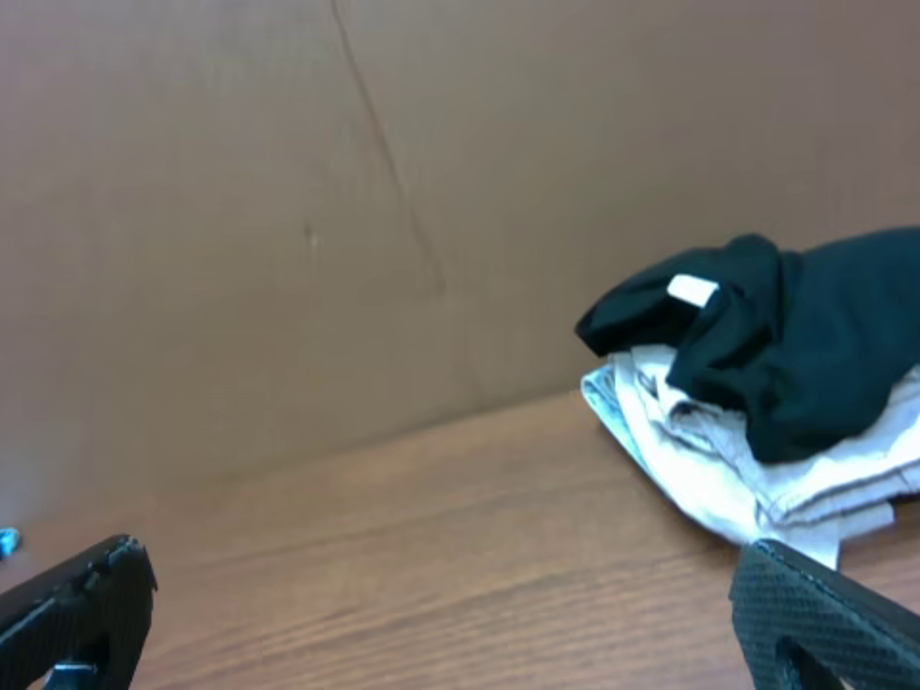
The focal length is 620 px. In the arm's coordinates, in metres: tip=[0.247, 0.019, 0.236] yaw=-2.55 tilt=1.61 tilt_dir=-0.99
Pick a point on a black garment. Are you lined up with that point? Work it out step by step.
Black garment: pixel (811, 332)
Spot straight below the gripper: below the picture
Gap right in the picture ≈ 0.188 m
Gap up in the picture ≈ 0.281 m
Picture right, in the arm's axes = (cos(yaw), sin(yaw)) = (cos(-2.55), sin(-2.55)) = (-0.830, -0.558)
Picture up, in the arm's axes = (-sin(yaw), cos(yaw)) = (0.558, -0.830)
Move = gap right × picture right + gap up × picture up = 0.188 × (-0.830, -0.558) + 0.281 × (0.558, -0.830) = (0.001, -0.338) m
New position = tip + move = (0.247, 0.019) + (0.001, -0.338) = (0.248, -0.319) m
Distance to move = √(0.001² + (-0.338)²) = 0.338 m
Lined up (within 0.02 m)? 0.338 ≥ 0.02, so no
